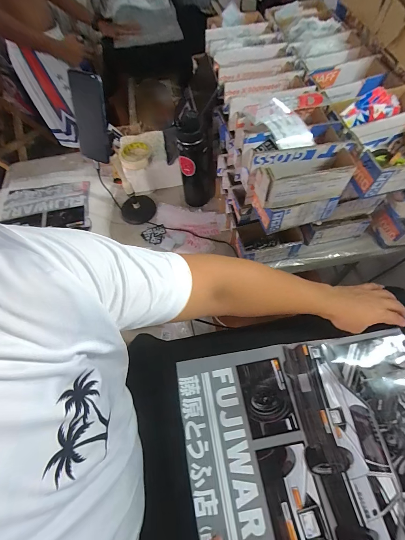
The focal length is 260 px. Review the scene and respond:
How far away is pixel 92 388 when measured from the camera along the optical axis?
0.239 meters

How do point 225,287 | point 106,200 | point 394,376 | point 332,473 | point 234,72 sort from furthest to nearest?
1. point 106,200
2. point 234,72
3. point 394,376
4. point 332,473
5. point 225,287

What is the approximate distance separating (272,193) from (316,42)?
458 mm

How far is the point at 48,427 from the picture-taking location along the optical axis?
0.190 metres

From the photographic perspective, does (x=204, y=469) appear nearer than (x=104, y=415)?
No

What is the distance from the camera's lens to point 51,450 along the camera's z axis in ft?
0.630

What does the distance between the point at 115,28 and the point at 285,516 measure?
1.862m

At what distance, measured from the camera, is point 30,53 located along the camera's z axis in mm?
1105

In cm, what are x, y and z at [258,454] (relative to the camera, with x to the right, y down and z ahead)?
(8.9, 29.2, 42.0)

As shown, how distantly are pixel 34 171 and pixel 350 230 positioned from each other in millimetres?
1113

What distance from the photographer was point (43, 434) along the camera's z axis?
0.186 m

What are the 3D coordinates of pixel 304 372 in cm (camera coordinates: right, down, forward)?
(18.2, 18.2, 47.3)

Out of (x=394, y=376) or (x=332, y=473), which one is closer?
(x=332, y=473)

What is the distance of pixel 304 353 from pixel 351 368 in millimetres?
83

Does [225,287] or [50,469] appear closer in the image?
[50,469]

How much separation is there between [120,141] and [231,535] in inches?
39.35

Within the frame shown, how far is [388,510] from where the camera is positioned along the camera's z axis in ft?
1.252

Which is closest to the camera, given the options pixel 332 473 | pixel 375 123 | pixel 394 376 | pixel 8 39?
pixel 332 473

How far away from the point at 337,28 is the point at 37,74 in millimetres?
1210

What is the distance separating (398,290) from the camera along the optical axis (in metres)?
0.593

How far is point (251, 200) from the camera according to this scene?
0.598 m

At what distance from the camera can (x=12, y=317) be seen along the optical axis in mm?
174

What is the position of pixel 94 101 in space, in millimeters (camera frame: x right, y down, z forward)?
(-281, -437, 687)
